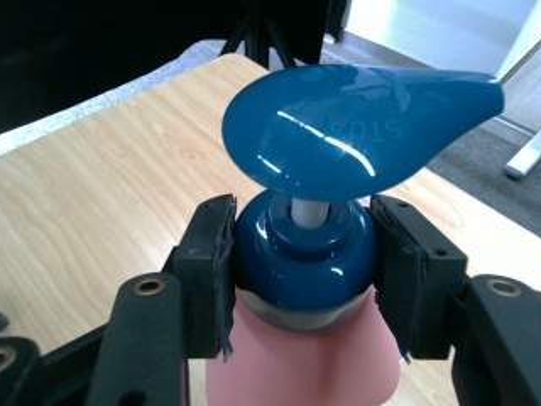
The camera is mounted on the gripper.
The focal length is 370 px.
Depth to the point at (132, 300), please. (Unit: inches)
Around 2.5 inches.
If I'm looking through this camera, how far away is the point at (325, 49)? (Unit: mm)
Estimated at 1805 millimetres.
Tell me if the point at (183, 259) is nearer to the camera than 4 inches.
Yes
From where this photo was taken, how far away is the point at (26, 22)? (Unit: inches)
40.4 inches from the camera.
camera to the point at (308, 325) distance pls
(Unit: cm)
That's 8.6 centimetres.
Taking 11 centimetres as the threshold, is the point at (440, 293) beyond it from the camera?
No
